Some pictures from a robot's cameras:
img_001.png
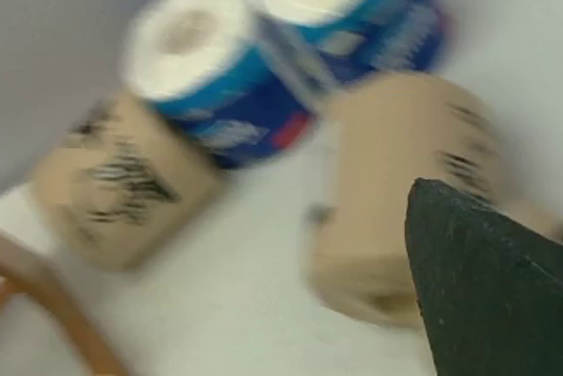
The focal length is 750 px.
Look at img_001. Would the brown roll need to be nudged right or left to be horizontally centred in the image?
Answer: right
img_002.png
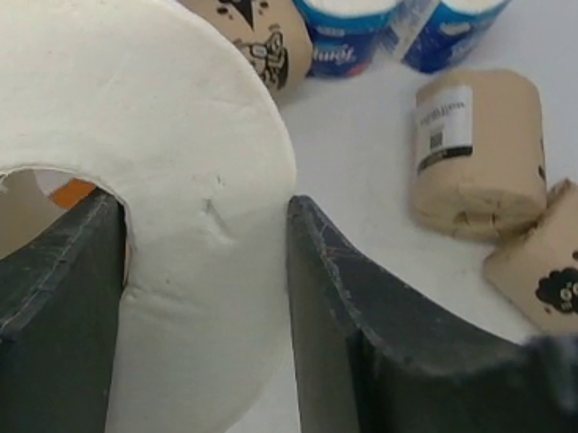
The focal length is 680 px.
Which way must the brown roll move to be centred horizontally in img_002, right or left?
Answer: left
